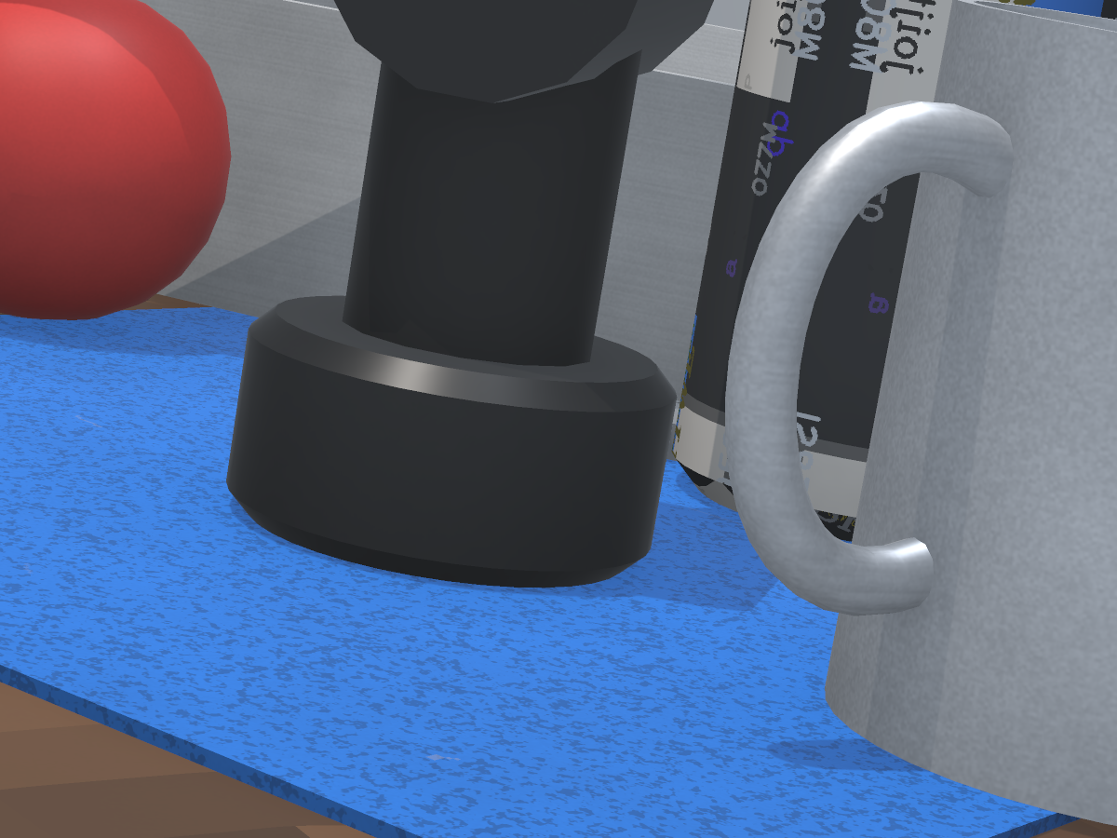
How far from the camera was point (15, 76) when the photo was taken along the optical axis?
618mm

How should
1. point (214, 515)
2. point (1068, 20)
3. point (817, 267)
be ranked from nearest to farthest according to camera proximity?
point (817, 267), point (1068, 20), point (214, 515)

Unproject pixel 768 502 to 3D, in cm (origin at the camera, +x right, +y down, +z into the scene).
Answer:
(2.9, 1.1, 40.5)

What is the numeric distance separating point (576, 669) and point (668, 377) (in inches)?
9.10

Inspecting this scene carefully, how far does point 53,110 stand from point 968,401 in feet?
0.869

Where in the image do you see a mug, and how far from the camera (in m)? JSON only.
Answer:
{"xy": [963, 416], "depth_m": 0.418}

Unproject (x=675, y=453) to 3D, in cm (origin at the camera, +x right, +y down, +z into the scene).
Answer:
(2.3, 0.7, 58.9)

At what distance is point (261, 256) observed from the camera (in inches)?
27.80

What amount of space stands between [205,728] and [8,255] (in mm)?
259

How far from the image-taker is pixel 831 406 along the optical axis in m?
0.558

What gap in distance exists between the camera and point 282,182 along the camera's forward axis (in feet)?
2.303

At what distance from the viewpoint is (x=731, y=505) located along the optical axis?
57.7cm

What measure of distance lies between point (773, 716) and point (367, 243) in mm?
115

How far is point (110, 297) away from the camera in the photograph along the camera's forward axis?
0.642m

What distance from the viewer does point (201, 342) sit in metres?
0.664

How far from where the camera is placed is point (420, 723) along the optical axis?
0.405 meters

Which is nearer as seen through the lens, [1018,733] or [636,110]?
[1018,733]

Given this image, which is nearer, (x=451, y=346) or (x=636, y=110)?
(x=451, y=346)
